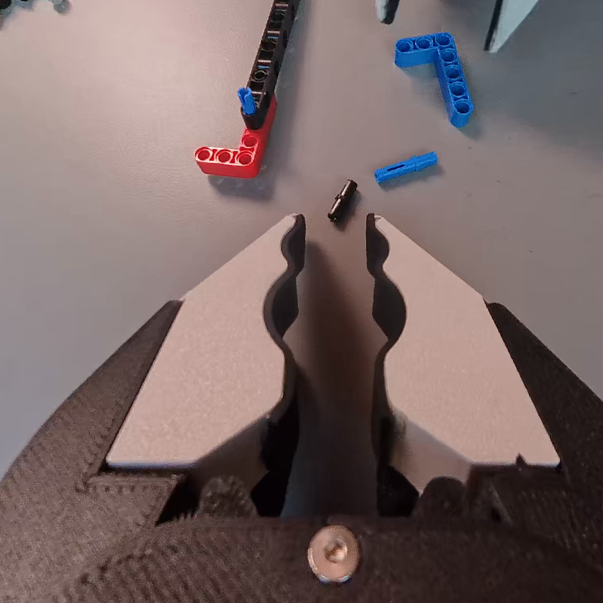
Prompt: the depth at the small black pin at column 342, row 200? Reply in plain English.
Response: Around 15.2 centimetres.

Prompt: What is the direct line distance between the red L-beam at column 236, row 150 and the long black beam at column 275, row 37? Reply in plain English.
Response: They're about 5.2 centimetres apart.

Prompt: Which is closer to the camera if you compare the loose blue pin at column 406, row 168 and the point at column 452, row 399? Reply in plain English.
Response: The point at column 452, row 399 is nearer.

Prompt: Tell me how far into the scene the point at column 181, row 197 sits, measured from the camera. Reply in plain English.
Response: 16.8 centimetres.

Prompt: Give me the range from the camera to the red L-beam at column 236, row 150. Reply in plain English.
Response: 15.7 centimetres.

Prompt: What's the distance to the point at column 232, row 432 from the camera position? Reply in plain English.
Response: The camera is 7.1 centimetres from the point at column 232, row 432.

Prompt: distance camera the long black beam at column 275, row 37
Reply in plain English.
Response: Roughly 16.4 centimetres from the viewpoint.

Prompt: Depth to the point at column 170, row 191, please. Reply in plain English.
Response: 16.9 centimetres or so.

